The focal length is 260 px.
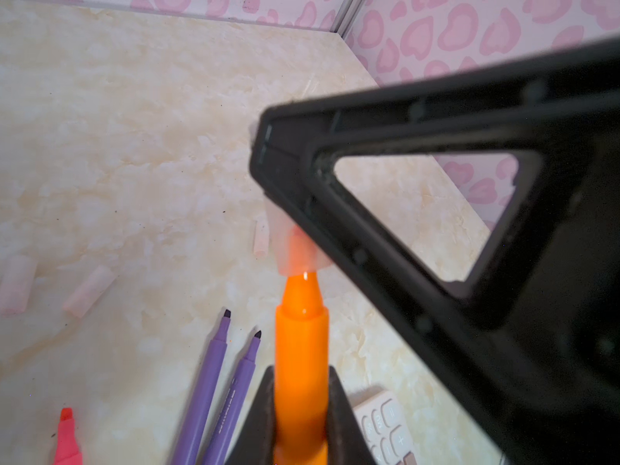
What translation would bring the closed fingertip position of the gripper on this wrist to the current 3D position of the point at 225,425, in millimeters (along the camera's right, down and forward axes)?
(-59, 85, 99)

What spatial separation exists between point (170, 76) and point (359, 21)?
52.4cm

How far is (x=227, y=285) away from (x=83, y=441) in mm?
136

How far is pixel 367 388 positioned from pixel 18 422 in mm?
273

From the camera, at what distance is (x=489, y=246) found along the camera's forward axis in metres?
0.068

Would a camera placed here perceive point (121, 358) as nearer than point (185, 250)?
Yes

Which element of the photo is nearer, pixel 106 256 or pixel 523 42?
pixel 106 256

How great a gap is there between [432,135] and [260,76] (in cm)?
44.5

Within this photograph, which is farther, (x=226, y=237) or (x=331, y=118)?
(x=226, y=237)

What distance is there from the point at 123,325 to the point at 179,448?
94mm

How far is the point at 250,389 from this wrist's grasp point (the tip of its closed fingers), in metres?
0.156

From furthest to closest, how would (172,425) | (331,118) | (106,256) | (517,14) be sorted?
(517,14) → (106,256) → (172,425) → (331,118)

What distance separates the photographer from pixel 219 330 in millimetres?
222

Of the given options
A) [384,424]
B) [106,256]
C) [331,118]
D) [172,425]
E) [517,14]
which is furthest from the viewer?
[517,14]

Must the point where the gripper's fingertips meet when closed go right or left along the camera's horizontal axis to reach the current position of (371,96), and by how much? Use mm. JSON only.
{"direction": "right", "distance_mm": 16}

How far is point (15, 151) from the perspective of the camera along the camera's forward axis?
0.212 meters

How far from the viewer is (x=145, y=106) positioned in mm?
292

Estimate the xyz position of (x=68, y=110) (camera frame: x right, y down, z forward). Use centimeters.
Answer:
(-24.1, -11.4, 24.8)

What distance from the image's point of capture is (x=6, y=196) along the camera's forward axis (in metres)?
0.196

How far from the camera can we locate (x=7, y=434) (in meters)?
0.149

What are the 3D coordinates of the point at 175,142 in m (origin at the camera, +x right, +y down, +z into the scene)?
(-0.154, -0.096, 0.290)

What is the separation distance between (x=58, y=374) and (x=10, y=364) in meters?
0.027

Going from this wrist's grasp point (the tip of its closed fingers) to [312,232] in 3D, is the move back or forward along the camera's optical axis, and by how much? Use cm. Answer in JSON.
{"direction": "back", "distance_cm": 4.0}

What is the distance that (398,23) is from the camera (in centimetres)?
58.9

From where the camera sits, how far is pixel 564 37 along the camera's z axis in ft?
1.465

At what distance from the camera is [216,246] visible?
0.262 metres

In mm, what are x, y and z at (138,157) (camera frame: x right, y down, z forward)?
(-178, -72, 262)
